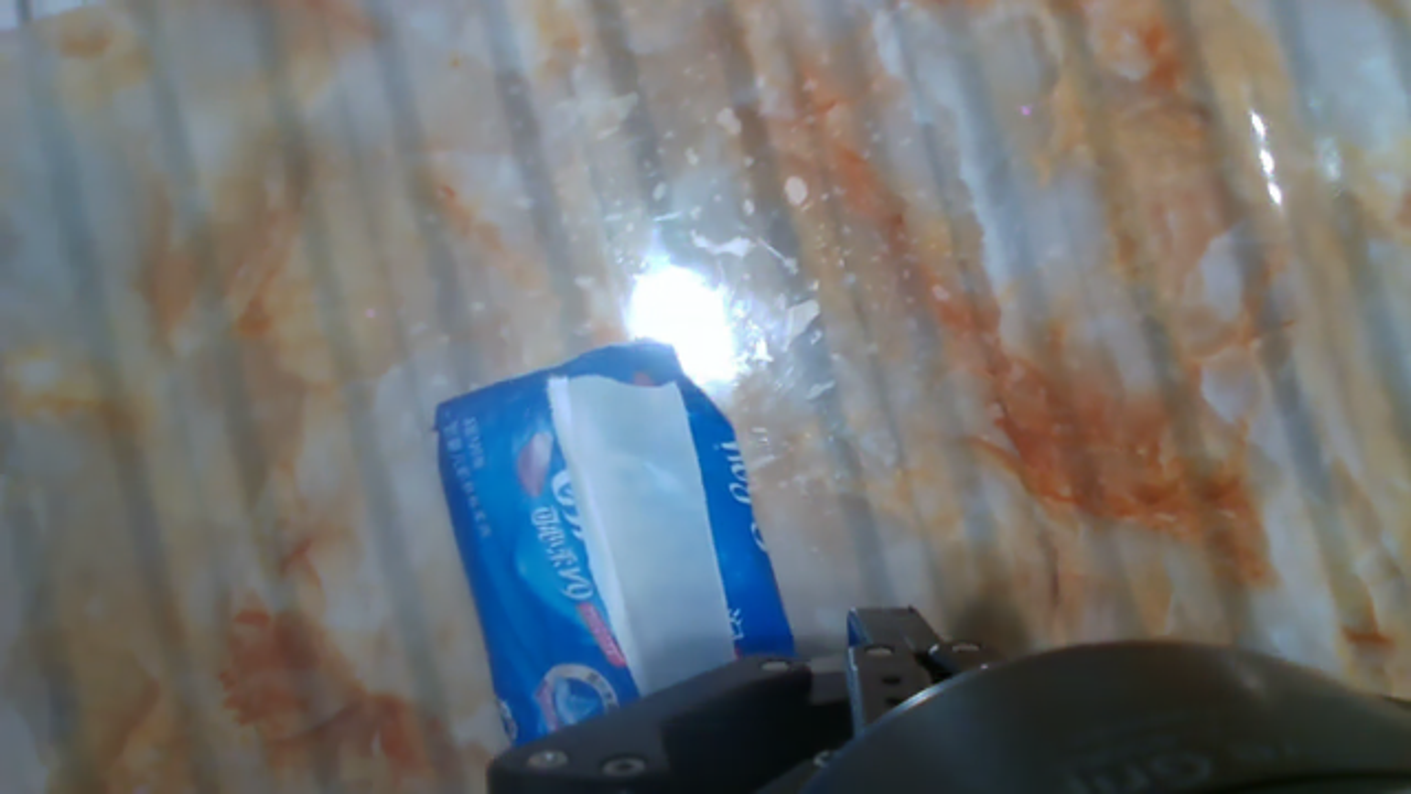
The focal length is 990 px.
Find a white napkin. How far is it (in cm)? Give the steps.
Pixel: (644, 530)
Opposite edges: (587, 539), (706, 509)
Apparent span = √((706 - 587)² + (539 - 509)²) = 123 px
True span ≈ 4.2 cm
Distance = focal length × true span / apparent span = 990 × 4.2 / 123 = 33.8 cm
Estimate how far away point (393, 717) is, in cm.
39.0
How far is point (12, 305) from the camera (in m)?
0.394
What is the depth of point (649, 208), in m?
0.404
